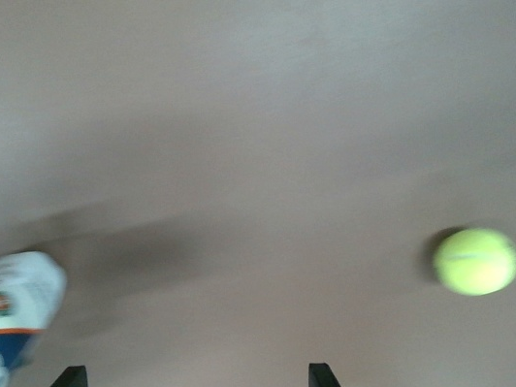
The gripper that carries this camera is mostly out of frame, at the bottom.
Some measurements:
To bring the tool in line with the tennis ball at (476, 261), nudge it right.
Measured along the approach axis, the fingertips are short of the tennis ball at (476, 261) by 0.207 meters.
